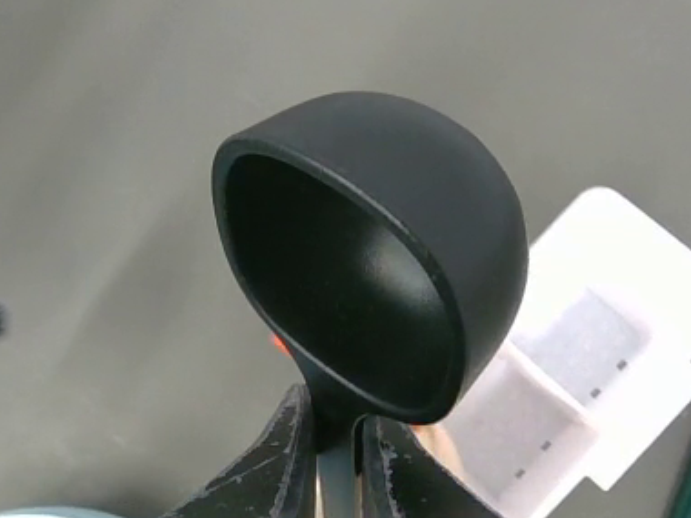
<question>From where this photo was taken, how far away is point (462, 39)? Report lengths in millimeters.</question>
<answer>338 millimeters.</answer>
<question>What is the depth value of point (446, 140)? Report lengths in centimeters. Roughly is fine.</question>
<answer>It's roughly 10 centimeters from the lens.</answer>
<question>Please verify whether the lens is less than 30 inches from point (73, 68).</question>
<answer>Yes.</answer>
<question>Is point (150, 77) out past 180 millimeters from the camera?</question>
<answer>Yes.</answer>
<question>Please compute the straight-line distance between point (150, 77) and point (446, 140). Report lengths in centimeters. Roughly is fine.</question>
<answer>They're about 31 centimeters apart.</answer>
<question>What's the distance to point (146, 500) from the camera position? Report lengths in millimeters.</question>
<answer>It's about 324 millimeters away.</answer>
